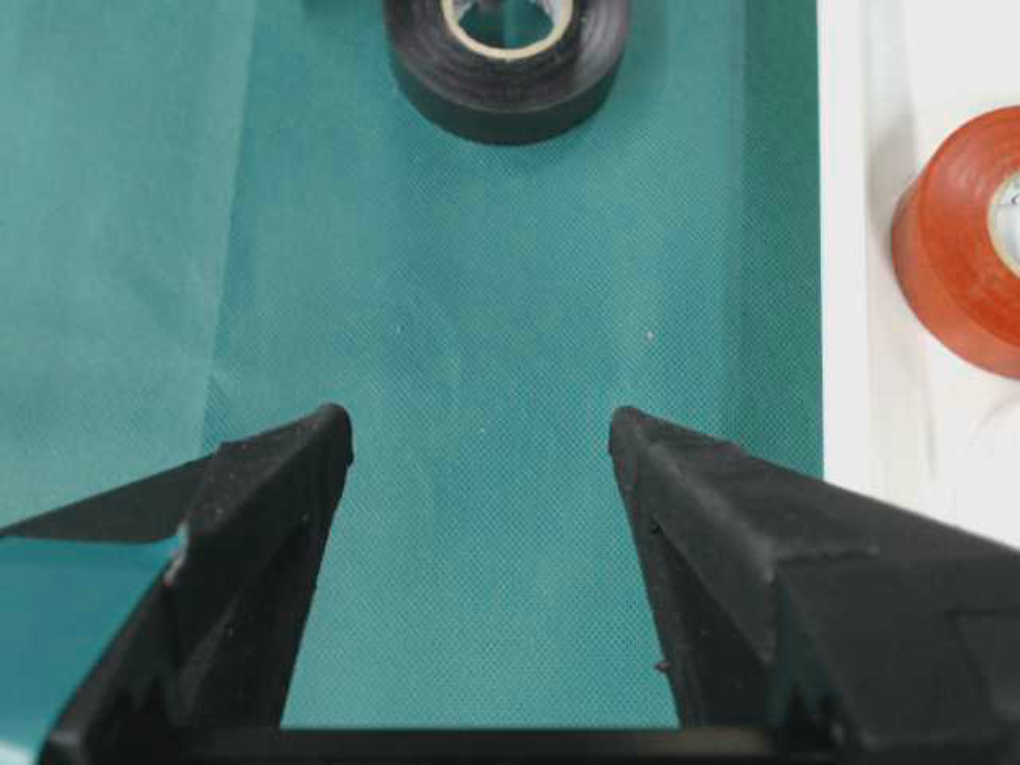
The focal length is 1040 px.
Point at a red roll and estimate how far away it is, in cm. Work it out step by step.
Location: (965, 239)
Edges: (955, 129), (955, 354)
Apparent size = 354 - 129 = 225 px
Physical size ≈ 6.0 cm
Distance from the camera = focal length * physical size / apparent size = 1040 * 6.0 / 225 = 27.7 cm
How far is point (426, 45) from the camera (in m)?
0.29
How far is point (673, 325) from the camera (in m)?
0.28
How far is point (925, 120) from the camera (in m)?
0.30
